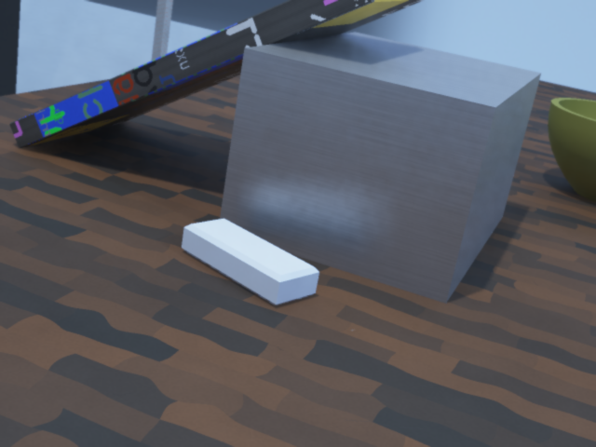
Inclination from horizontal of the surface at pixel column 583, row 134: 80°
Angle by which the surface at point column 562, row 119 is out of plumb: 4°
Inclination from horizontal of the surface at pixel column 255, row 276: 90°
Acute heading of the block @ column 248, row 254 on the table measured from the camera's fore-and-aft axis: 49°
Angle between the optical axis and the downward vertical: 70°
